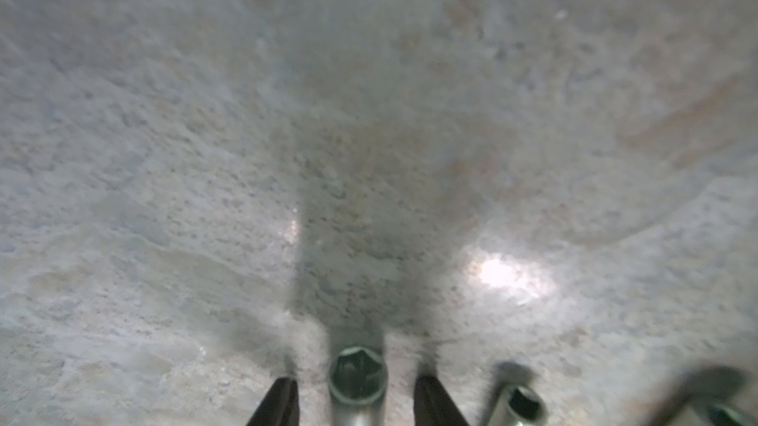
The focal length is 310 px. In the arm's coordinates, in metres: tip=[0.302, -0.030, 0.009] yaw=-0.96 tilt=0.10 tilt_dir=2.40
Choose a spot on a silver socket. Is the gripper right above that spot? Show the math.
Silver socket: at (356, 414)
Spot straight below the gripper: (356, 393)
Offset right in the picture ~ 0.001 m
Offset up in the picture ~ 0.009 m, after correcting for the viewing angle (in raw pixels, the point is below the landing spot)
Picture right, in the arm's axes = (cos(yaw), sin(yaw)) = (cos(-0.96), sin(-0.96)) = (0.574, -0.819)
Picture up, in the arm's axes = (-sin(yaw), cos(yaw)) = (0.819, 0.574)
Move = offset right * picture right + offset up * picture up = 0.001 * (0.574, -0.819) + 0.009 * (0.819, 0.574) = (0.008, 0.004) m
New position = tip + move = (0.302, -0.030) + (0.008, 0.004) = (0.310, -0.026) m
Length of the move = sqrt(0.008**2 + 0.004**2) = 0.009 m
Lined up (within 0.02 m)? 0.009 < 0.02, so yes
